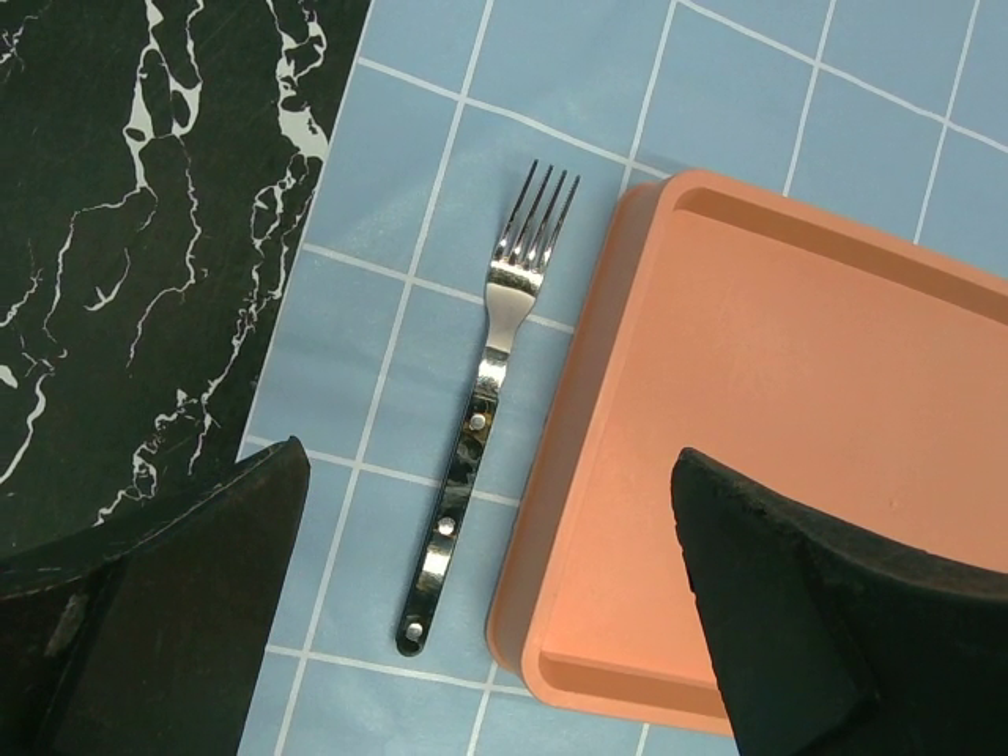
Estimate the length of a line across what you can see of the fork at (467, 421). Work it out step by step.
Physical size ≈ 21.5 cm
Endpoints: (395, 640), (552, 168)
Size in pixels = √((552 - 395)² + (640 - 168)²) = 497 px
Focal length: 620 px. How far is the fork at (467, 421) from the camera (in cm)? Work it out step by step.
Distance from the camera = focal length · physical size / size in pixels = 620 · 21.5 / 497 = 26.8 cm
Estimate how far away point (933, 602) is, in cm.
6.1
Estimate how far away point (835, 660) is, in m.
0.078
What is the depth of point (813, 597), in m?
0.083
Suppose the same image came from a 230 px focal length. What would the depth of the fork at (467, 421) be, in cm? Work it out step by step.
Distance from the camera = focal length · physical size / size in pixels = 230 · 21.5 / 497 = 9.9 cm
